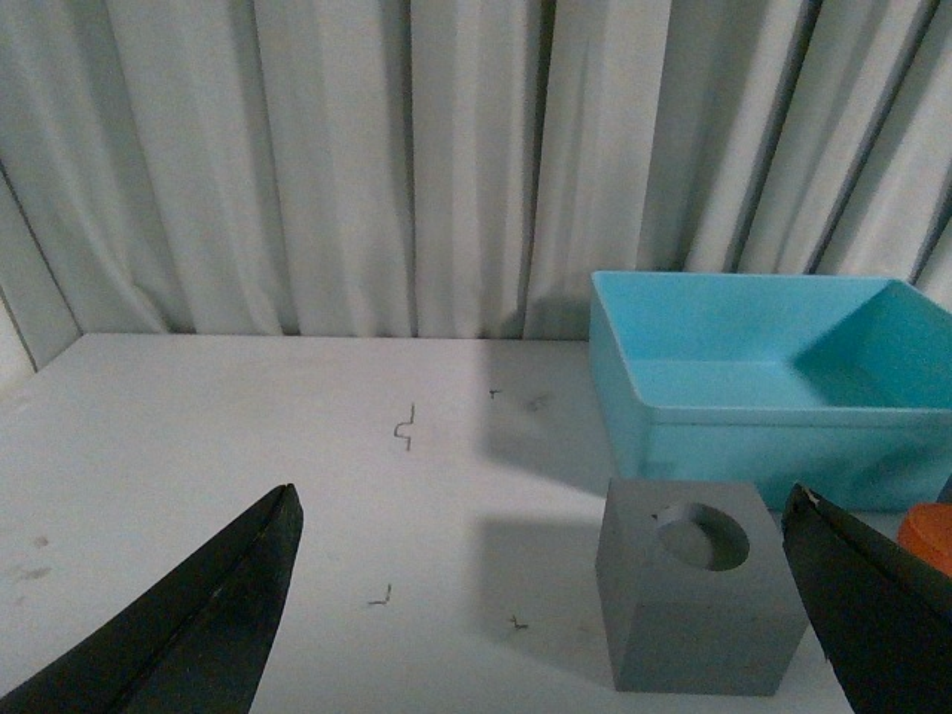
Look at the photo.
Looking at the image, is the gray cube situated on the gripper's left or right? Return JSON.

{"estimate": "right"}

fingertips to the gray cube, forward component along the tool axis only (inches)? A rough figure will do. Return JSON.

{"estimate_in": 4}

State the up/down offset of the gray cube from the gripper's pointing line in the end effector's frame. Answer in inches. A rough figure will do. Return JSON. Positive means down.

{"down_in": 7}

